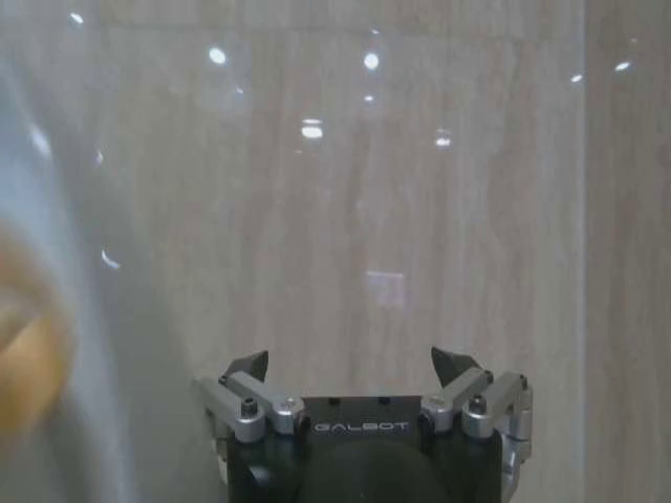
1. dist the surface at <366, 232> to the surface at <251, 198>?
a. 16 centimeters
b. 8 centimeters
a.
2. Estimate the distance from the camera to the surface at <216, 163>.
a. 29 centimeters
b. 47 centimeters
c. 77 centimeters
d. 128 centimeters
b.
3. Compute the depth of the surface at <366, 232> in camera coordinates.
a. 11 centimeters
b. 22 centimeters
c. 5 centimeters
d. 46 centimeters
d.
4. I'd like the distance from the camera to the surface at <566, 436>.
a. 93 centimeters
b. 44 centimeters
b.
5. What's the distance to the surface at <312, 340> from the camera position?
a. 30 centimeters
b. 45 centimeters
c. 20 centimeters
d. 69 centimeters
b.
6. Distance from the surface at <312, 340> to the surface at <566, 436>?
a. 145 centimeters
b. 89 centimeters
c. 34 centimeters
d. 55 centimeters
c.
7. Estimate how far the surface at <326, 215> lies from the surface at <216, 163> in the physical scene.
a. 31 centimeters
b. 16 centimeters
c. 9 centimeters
b.
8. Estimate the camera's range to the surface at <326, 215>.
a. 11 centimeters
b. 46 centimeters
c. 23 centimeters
b.
